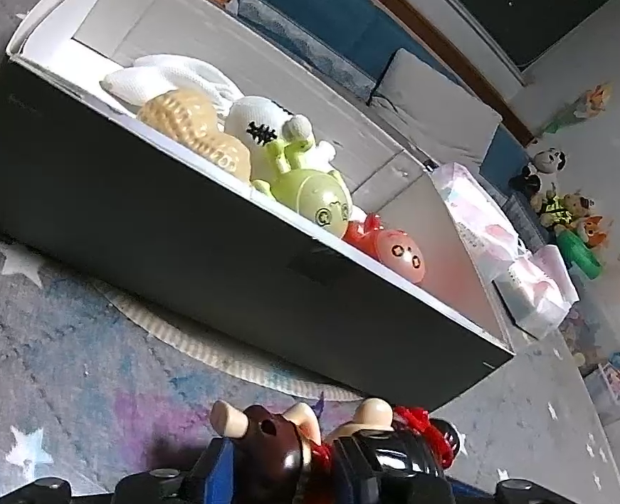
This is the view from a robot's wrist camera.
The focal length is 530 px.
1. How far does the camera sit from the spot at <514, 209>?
approximately 247.8cm
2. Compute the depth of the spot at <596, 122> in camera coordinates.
approximately 252.6cm
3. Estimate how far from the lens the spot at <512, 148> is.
approximately 252.3cm
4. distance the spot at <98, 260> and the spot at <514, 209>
approximately 253.9cm
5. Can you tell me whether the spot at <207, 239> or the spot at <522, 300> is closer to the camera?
the spot at <207, 239>
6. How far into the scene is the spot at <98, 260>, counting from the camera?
approximately 19.5cm
